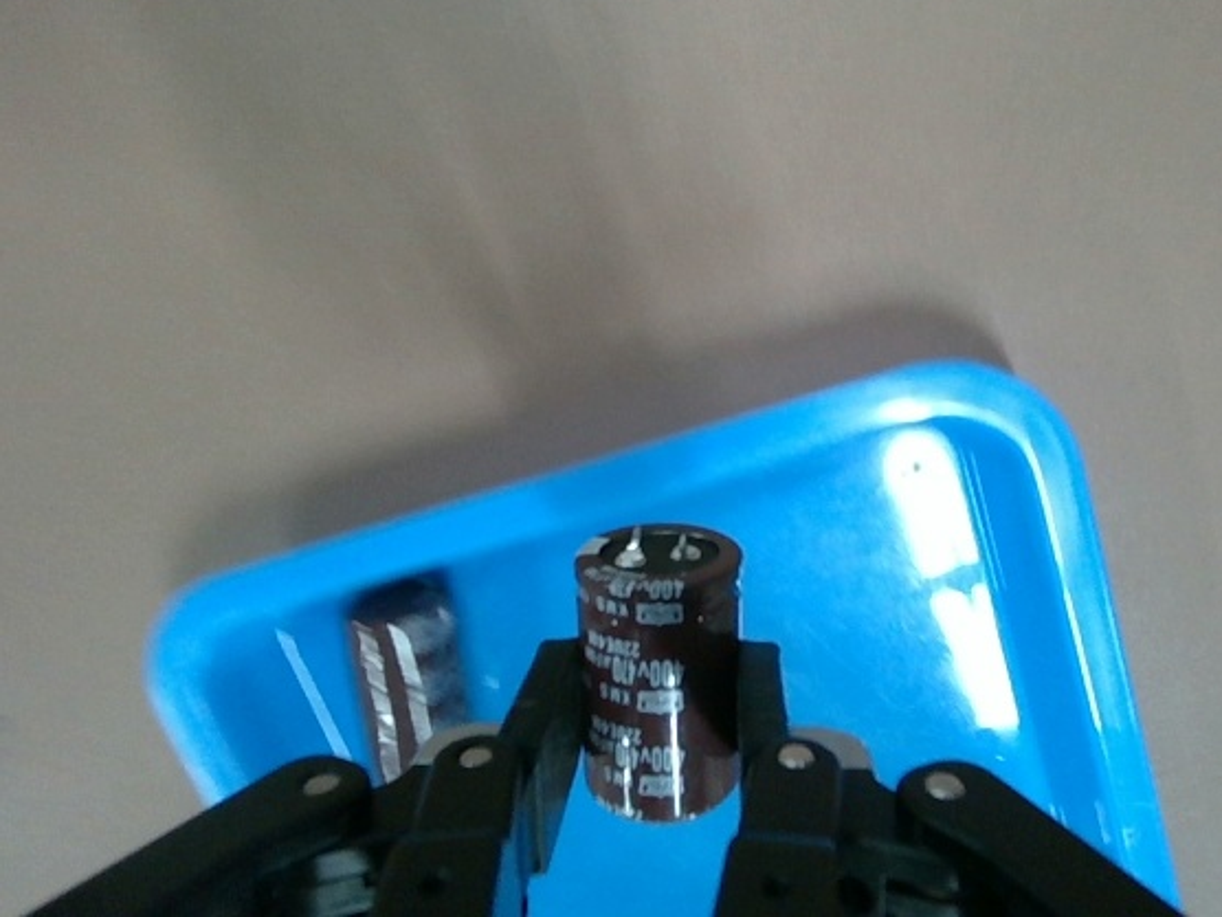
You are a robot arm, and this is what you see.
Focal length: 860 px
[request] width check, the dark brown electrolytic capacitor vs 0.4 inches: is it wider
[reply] Yes.
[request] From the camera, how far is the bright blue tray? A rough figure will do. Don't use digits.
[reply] Ten inches.
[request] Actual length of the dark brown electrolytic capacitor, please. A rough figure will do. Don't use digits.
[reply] Two inches.
